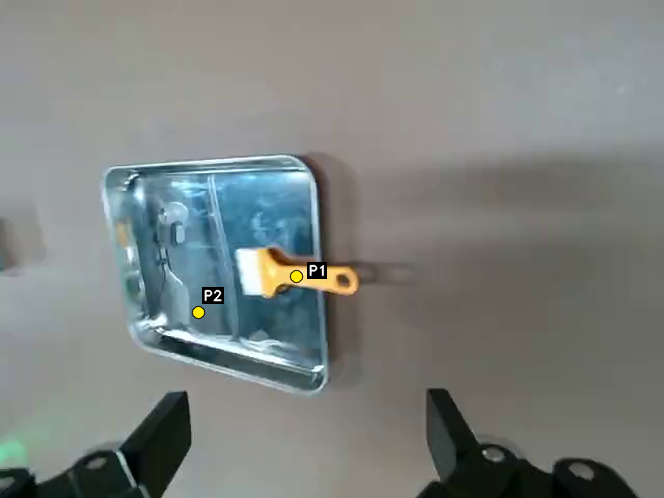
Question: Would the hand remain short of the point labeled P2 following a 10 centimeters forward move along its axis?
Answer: yes

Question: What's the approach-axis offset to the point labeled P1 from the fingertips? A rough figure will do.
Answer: Estimated 17 centimeters.

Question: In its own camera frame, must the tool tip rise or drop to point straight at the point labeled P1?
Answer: Go up.

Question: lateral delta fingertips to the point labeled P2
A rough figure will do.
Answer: Around 14 centimeters to the left.

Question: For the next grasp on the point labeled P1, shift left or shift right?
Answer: That's left.

